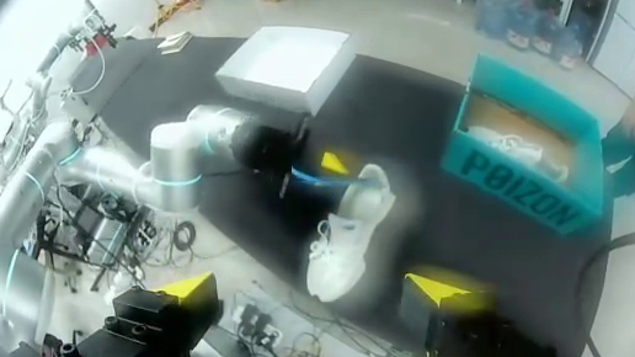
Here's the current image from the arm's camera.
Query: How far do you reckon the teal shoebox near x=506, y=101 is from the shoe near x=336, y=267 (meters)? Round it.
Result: 0.65
